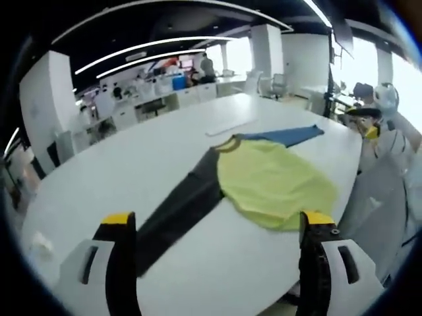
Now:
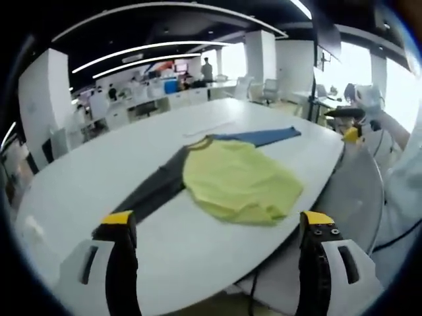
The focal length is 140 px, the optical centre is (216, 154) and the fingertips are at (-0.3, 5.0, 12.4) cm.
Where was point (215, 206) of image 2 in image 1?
[262, 215]
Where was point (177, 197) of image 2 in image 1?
[217, 206]
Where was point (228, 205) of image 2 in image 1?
[274, 212]
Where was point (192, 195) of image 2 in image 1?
[234, 204]
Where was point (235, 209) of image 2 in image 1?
[283, 217]
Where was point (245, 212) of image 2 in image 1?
[293, 220]
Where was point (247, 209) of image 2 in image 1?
[295, 216]
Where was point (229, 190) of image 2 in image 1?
[271, 196]
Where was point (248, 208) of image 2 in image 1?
[295, 215]
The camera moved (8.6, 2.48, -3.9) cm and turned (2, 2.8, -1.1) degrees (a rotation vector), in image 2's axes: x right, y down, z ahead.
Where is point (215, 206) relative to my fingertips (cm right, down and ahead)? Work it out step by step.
Same point in image 1: (262, 215)
Lens distortion: too large to triangulate
Estimated depth: about 31.0 cm
Right of the camera: about -0.2 cm
Down from the camera: about 12.1 cm
Offset = (right, down, depth) - fingertips = (-0.2, 12.1, 31.0) - (-0.3, 5.0, 12.4) = (0.1, 7.1, 18.6) cm
Is that point where the fingertips would close? no
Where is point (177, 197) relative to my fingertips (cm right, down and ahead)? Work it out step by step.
Same point in image 1: (217, 206)
Lens distortion: too large to triangulate
Estimated depth: about 34.8 cm
Right of the camera: about -10.5 cm
Down from the camera: about 11.2 cm
Offset = (right, down, depth) - fingertips = (-10.5, 11.2, 34.8) - (-0.3, 5.0, 12.4) = (-10.2, 6.2, 22.4) cm
Is that point where the fingertips would close? no
